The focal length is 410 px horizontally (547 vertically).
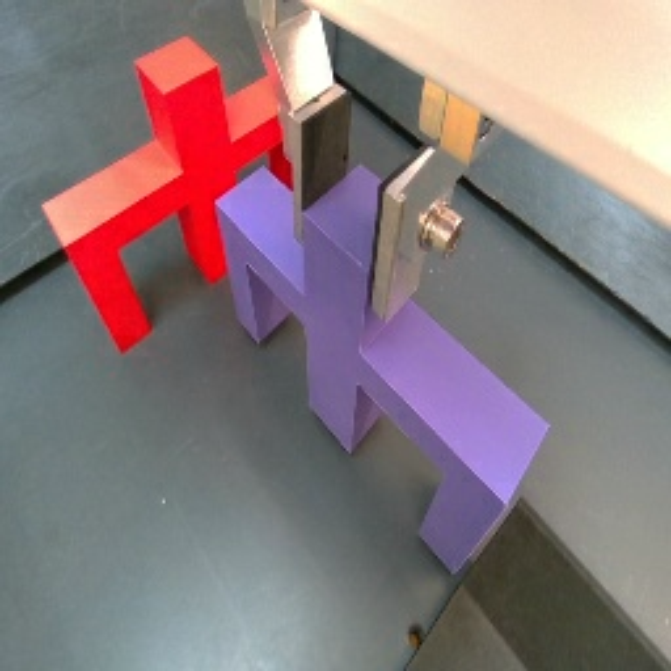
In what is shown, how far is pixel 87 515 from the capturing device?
0.201m

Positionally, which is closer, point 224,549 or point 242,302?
point 224,549

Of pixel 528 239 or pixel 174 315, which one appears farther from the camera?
pixel 528 239

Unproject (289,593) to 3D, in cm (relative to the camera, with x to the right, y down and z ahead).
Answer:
(-1.7, 8.8, 18.7)

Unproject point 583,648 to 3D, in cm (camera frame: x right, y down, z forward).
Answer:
(9.8, 8.9, 15.6)

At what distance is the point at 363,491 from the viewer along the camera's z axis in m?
0.208

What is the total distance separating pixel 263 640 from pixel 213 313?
0.472 ft

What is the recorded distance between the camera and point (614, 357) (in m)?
0.246

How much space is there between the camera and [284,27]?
0.383ft

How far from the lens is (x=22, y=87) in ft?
0.831

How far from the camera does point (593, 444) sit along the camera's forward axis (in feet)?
0.724

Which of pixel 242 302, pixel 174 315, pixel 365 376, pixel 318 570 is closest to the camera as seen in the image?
pixel 365 376

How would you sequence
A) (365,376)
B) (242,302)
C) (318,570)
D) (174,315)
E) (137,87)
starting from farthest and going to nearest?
(137,87)
(174,315)
(242,302)
(318,570)
(365,376)

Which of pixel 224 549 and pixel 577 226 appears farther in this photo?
pixel 577 226

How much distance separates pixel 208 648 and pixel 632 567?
0.198 meters

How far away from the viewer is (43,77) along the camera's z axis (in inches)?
10.19

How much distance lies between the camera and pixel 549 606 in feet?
0.533

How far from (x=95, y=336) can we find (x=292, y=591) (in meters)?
0.165

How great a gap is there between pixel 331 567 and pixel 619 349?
200mm

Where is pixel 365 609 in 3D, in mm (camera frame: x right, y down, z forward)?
(17, 92, 184)

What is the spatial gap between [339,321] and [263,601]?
4.09 inches

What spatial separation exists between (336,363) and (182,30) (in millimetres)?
245

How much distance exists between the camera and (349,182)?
152 millimetres
